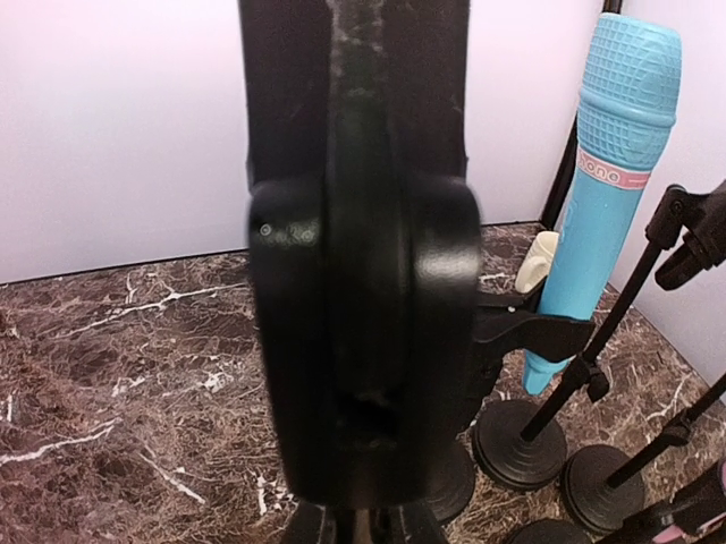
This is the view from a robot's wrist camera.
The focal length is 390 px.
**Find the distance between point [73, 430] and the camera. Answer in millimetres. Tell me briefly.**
Roughly 316mm.

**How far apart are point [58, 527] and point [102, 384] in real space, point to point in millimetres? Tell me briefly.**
It's about 175mm.

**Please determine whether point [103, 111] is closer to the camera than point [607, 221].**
No

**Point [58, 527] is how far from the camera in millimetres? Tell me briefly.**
Somewhere near 231mm.

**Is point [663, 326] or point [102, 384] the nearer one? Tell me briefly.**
Point [102, 384], I think.

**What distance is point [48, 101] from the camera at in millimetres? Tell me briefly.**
Estimated at 375mm.

